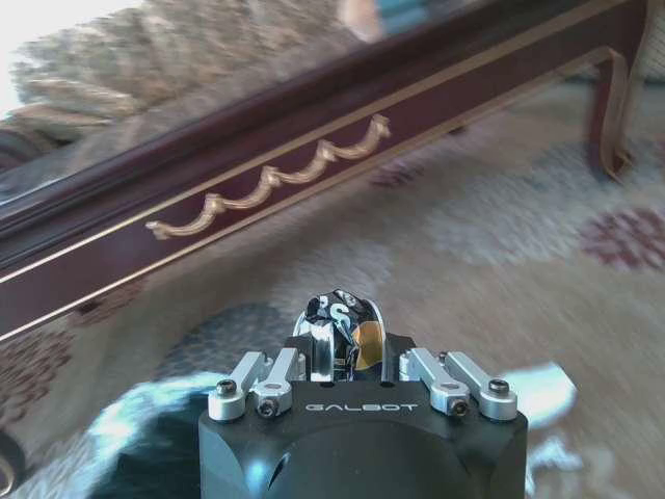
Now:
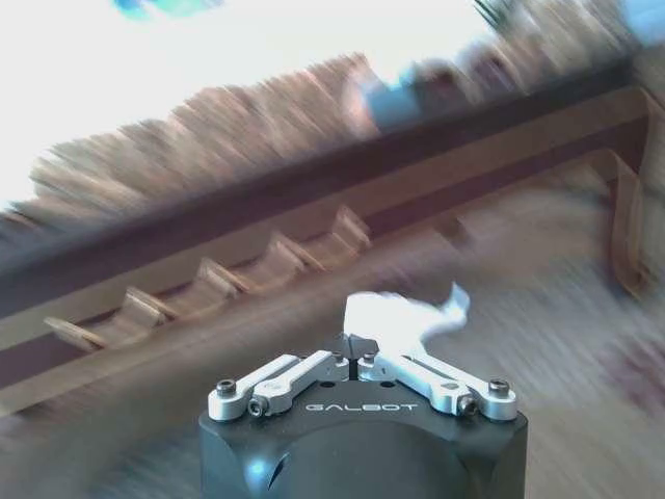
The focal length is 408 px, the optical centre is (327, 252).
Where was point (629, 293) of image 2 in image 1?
[610, 176]
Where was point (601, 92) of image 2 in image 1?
out of view
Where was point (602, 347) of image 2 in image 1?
[582, 222]
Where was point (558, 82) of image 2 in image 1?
out of view
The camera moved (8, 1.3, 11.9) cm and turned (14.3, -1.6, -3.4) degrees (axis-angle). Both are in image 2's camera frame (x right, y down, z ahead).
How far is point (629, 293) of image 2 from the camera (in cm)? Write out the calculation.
Same point in image 1: (610, 176)
Lens distortion: small
Without the rotation = (610, 176) rotated by (-14.3, 1.6, 3.4) degrees = (625, 296)
Disparity in x = 625 − 629 = -4 px, too small to triangulate
Depth by eye ≈ 80.9 cm
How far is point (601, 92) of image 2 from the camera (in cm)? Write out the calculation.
Same point in image 1: out of view, so can't triangulate
Depth by eye ≈ 59.3 cm
